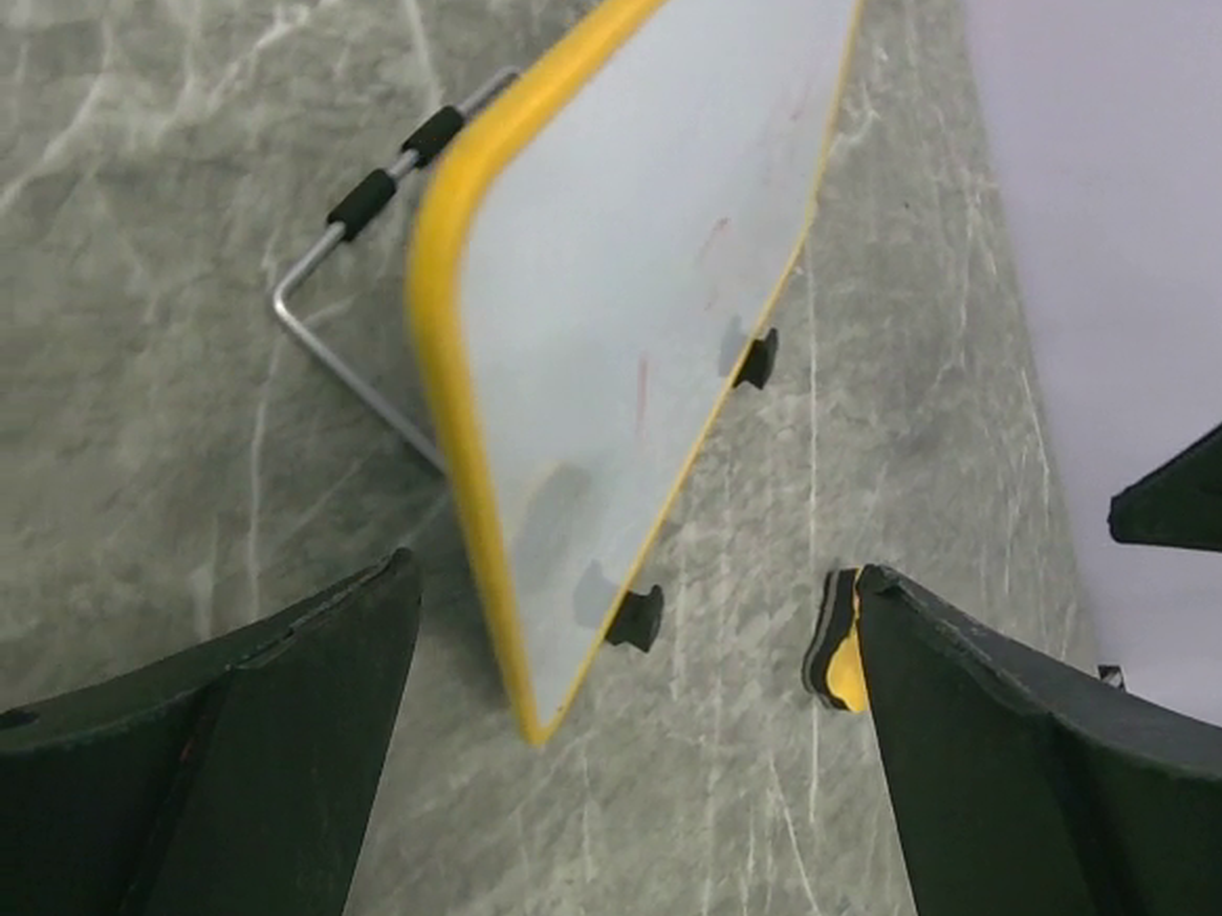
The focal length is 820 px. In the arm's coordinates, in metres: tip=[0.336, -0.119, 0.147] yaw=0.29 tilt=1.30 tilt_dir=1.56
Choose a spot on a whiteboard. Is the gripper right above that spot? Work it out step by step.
Whiteboard: pixel (613, 225)
Spot straight below the gripper: (507, 598)
Offset right in the image ~ -0.013 m, ignoring height (the point only appears right of the landing spot because of the viewpoint)
Offset up in the image ~ 0.065 m
Image right, in the arm's axes = (cos(yaw), sin(yaw)) = (cos(0.29), sin(0.29)) = (0.958, 0.286)
Image up, in the arm's axes = (-sin(yaw), cos(yaw)) = (-0.286, 0.958)
Move = offset right * image right + offset up * image up = -0.013 * (0.958, 0.286) + 0.065 * (-0.286, 0.958) = (-0.031, 0.059) m
Goal = tip + move = (0.336, -0.119) + (-0.031, 0.059) = (0.305, -0.060) m
Length of the move = sqrt((-0.031)**2 + 0.059**2) = 0.067 m
Lined up (within 0.02 m)? 0.067 >= 0.02, so no
